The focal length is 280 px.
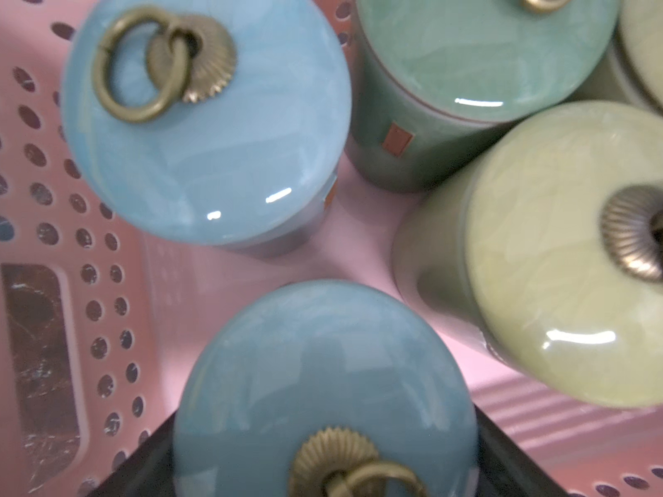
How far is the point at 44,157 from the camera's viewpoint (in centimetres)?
10.9

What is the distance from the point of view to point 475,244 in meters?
0.076

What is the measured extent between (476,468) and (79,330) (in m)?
0.143

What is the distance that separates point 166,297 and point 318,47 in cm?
14.0

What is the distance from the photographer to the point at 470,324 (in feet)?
0.282

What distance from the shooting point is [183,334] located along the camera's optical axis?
152mm

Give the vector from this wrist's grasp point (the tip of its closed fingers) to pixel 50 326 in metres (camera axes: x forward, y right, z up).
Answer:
(0.002, -0.099, 0.024)

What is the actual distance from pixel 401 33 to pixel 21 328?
0.146 meters

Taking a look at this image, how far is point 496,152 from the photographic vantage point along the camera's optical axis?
79mm

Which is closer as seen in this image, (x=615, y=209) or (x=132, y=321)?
(x=615, y=209)

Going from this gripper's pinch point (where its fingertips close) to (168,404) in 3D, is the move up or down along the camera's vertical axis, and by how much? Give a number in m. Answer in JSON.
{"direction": "down", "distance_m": 0.029}

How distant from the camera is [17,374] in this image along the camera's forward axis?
0.083m

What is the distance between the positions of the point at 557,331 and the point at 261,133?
87 millimetres

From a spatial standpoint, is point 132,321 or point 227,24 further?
point 132,321

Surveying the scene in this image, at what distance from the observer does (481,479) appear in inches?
2.70

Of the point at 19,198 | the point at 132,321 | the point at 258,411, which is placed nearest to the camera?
the point at 258,411

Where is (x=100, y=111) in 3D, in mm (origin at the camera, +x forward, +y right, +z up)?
(67, -56, 31)

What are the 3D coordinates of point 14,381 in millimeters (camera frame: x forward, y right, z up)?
(82, -97, -38)

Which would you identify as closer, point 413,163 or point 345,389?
point 345,389

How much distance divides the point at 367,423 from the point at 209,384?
3.9 centimetres

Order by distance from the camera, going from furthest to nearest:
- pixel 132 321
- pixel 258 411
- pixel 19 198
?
pixel 132 321 > pixel 19 198 > pixel 258 411

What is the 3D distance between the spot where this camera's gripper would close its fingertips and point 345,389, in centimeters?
3.6

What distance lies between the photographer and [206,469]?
0.064m

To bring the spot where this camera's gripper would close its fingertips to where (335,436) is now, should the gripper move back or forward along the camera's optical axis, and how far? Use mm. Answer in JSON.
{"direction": "back", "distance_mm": 35}

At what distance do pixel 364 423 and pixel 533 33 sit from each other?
0.104 m

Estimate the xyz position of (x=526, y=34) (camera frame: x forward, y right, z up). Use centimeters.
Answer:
(7.6, 5.3, 5.4)

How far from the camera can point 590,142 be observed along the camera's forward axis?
7.3 cm
